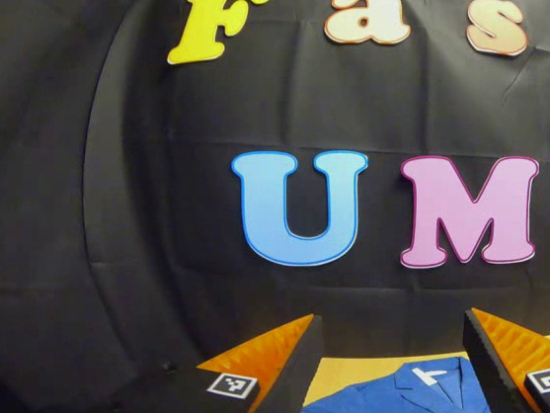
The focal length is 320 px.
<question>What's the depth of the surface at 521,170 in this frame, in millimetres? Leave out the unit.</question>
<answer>584</answer>
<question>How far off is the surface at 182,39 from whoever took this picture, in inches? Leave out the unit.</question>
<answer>33.2</answer>
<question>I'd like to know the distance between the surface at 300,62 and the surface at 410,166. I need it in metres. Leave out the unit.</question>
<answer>0.412</answer>
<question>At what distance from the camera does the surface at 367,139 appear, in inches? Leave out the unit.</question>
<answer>27.6</answer>
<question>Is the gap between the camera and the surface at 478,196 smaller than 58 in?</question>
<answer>yes</answer>
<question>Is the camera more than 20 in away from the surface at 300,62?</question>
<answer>yes</answer>
